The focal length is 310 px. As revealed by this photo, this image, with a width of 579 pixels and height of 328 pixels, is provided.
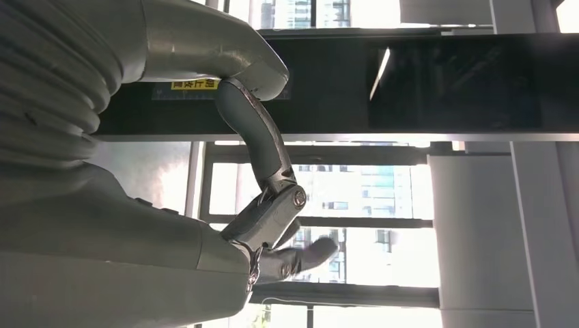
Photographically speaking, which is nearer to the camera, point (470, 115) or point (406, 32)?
point (470, 115)

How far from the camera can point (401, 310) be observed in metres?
2.321

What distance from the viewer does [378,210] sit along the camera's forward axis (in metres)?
2.572

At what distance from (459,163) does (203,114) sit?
91.94 inches

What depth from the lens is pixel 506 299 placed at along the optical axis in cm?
208.4

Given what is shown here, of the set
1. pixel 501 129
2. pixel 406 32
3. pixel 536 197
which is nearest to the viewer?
pixel 501 129

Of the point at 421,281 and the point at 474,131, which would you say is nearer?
the point at 474,131

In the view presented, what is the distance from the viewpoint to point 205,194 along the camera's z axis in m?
2.506

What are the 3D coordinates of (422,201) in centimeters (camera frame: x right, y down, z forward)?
(111.0, 32.0, 252.6)

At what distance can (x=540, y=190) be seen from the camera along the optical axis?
1648 mm

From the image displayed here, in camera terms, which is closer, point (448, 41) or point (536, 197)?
point (448, 41)

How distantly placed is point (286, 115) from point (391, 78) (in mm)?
144

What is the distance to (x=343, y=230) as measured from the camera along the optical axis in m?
2.566

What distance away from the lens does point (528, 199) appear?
1.649 meters

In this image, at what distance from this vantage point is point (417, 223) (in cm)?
247.5

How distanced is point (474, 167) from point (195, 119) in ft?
7.843

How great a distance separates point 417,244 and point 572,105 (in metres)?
2.339

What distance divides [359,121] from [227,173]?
228.6cm

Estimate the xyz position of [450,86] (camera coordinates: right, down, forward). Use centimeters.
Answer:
(20.4, -9.8, 38.5)

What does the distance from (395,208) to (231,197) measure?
54.13 inches

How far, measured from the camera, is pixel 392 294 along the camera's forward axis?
2321 mm

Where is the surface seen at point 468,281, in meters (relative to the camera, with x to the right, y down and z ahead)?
(1.265, 0.830, 2.134)

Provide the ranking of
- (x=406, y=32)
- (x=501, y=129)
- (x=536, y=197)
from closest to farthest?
(x=501, y=129) < (x=536, y=197) < (x=406, y=32)
